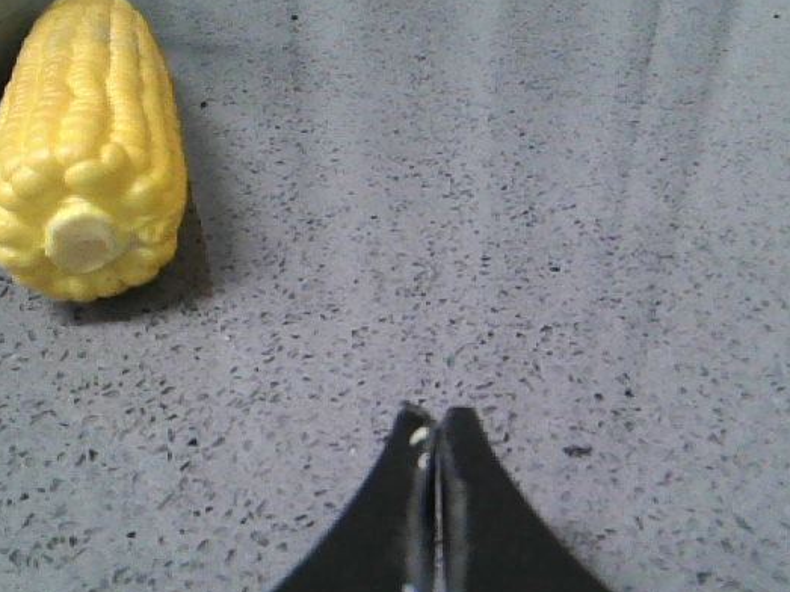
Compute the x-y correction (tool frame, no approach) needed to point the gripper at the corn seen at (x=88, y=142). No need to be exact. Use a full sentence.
Aiming the tool tip at the corn seen at (x=88, y=142) without moving forward requires 8cm to the left and 4cm up.
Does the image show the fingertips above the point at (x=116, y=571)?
Yes.
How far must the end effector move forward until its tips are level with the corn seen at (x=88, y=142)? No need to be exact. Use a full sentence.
Measured along the approach axis, the fingertips are short of the corn seen at (x=88, y=142) by 8cm.
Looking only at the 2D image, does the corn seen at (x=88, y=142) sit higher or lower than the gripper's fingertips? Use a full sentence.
The corn seen at (x=88, y=142) is higher in the 2D image.
